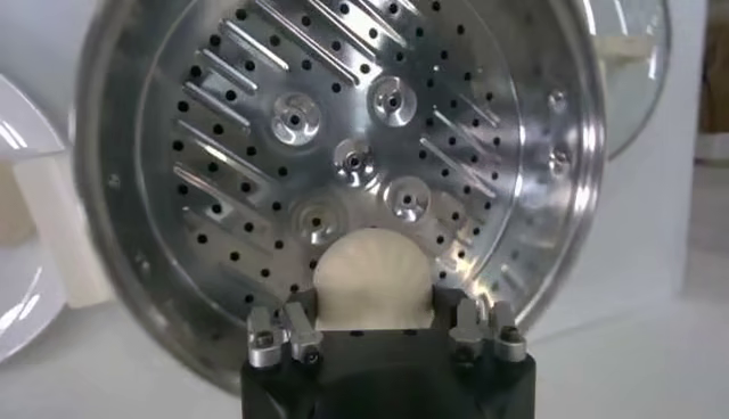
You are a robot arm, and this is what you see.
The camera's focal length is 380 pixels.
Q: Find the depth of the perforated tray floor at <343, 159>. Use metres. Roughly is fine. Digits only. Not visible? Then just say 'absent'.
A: 0.27
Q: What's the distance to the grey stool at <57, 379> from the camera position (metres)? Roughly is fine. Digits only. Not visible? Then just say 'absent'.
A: absent
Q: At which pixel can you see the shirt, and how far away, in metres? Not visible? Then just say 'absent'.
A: absent
